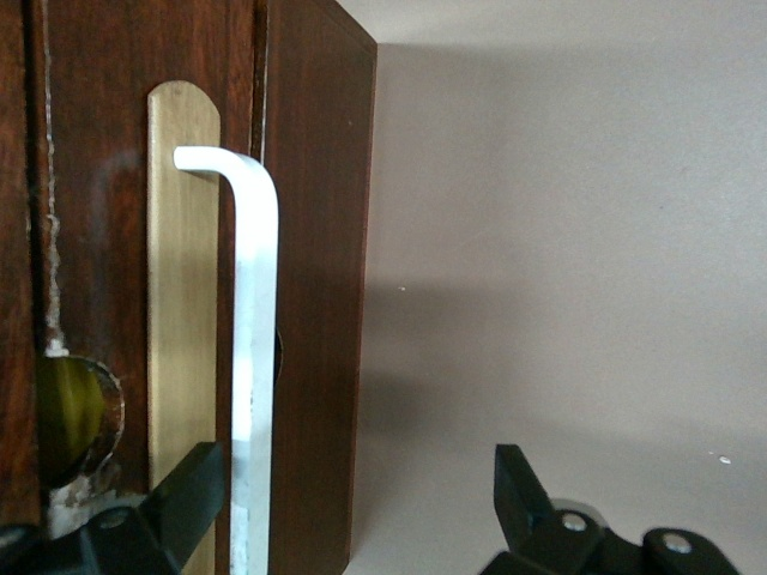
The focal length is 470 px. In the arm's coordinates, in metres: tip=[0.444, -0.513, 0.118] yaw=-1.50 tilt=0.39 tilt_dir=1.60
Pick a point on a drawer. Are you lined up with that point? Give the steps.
Drawer: pixel (181, 300)
Spot straight below the gripper: (450, 378)
Error right in the image ≈ -0.051 m
Error up in the image ≈ 0.062 m
Image right, in the arm's axes = (cos(yaw), sin(yaw)) = (cos(-1.50), sin(-1.50)) = (0.071, -0.997)
Image up, in the arm's axes = (-sin(yaw), cos(yaw)) = (0.997, 0.071)
Move = error right × image right + error up × image up = -0.051 × (0.071, -0.997) + 0.062 × (0.997, 0.071) = (0.058, 0.055) m
New position = tip + move = (0.444, -0.513) + (0.058, 0.055) = (0.502, -0.458) m
Distance to move = √(0.058² + 0.055²) = 0.080 m
Lined up (within 0.02 m)? 0.080 ≥ 0.02, so no
